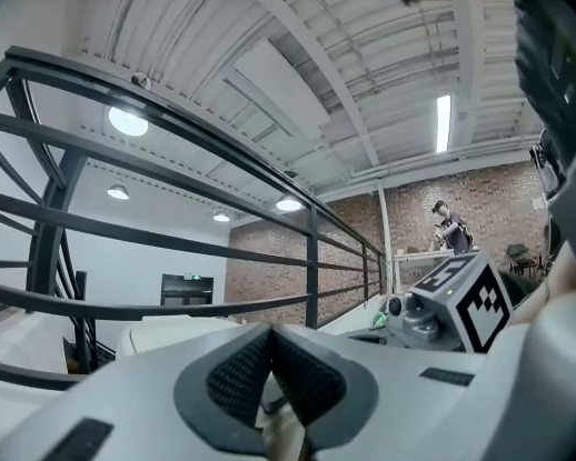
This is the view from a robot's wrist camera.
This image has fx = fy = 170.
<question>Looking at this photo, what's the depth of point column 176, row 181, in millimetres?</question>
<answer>460mm</answer>
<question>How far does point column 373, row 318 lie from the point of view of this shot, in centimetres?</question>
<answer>276.5cm</answer>
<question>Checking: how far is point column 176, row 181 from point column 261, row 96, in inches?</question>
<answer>103.2in</answer>
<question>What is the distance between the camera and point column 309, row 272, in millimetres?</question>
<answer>1084mm</answer>
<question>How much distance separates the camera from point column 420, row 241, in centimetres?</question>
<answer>338.9cm</answer>
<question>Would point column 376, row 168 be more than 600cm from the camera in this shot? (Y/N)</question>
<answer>N</answer>
